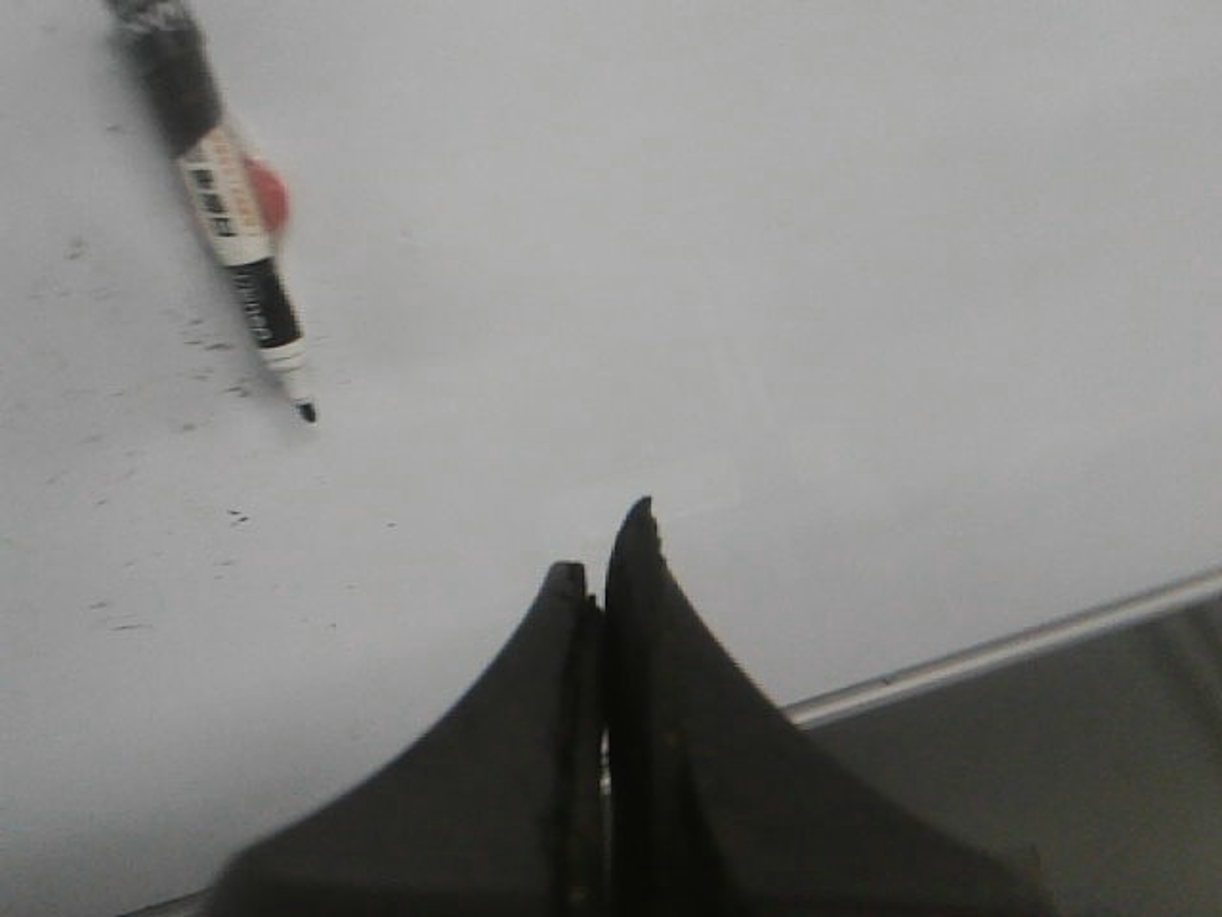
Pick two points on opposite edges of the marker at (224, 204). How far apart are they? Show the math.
Real span ≈ 1.8 cm
Endpoints: (197, 217), (255, 192)
Span in pixels = √((255 − 197)² + (217 − 192)²) = 63 px
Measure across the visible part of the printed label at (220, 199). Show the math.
Real span ≈ 1.7 cm
Endpoints: (194, 208), (251, 189)
Span in pixels = √((251 − 194)² + (208 − 189)²) = 60 px
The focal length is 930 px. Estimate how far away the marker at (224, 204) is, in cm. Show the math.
Distance from the camera = focal length × real span / span in pixels = 930 × 1.8 / 63 = 26.6 cm
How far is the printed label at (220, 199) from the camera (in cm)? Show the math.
Distance from the camera = focal length × real span / span in pixels = 930 × 1.7 / 60 = 26.4 cm
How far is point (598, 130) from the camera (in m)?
0.32
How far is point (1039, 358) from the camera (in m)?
0.41
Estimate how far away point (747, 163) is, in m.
0.34
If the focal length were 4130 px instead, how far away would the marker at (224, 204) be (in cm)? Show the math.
Distance from the camera = focal length × real span / span in pixels = 4130 × 1.8 / 63 = 118.0 cm
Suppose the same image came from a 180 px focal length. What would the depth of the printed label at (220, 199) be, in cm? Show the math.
Distance from the camera = focal length × real span / span in pixels = 180 × 1.7 / 60 = 5.1 cm
